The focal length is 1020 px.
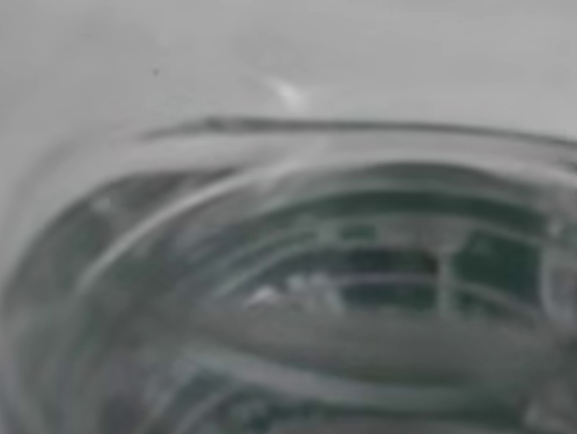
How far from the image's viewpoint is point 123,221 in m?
0.233

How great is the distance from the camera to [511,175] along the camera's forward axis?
24.8 centimetres

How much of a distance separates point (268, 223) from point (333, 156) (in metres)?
0.034

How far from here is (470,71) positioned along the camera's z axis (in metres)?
0.298

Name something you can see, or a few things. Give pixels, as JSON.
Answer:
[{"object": "bottle", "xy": [436, 320]}]

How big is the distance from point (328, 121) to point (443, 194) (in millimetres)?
46

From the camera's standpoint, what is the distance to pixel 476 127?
0.270 meters

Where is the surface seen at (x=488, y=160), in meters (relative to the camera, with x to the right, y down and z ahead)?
(0.051, -0.014, 0.255)

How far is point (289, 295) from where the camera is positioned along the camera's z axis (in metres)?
0.210

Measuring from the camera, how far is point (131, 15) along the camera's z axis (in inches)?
12.96

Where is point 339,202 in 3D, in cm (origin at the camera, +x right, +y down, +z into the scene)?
(1.2, -0.3, 23.9)

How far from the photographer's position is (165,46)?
31.0cm

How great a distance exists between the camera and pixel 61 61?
30.2 centimetres
